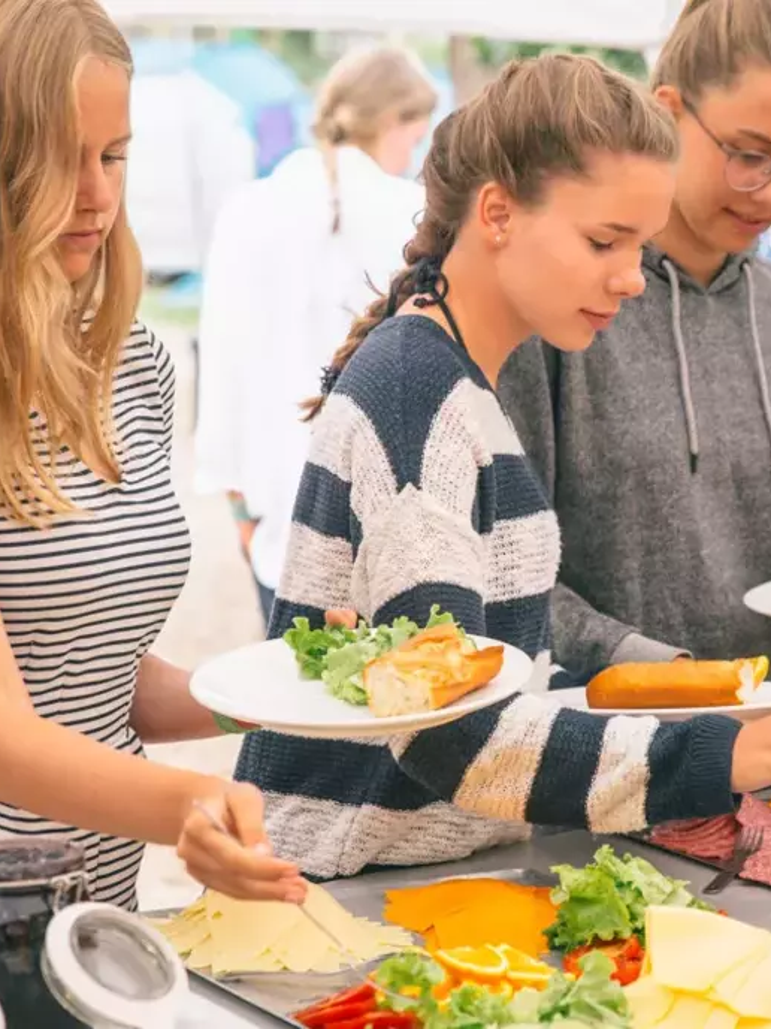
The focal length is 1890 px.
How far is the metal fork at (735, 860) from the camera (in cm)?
205.7
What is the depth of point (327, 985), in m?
1.70
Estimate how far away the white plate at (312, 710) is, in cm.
169.1
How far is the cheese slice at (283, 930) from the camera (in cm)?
177.1
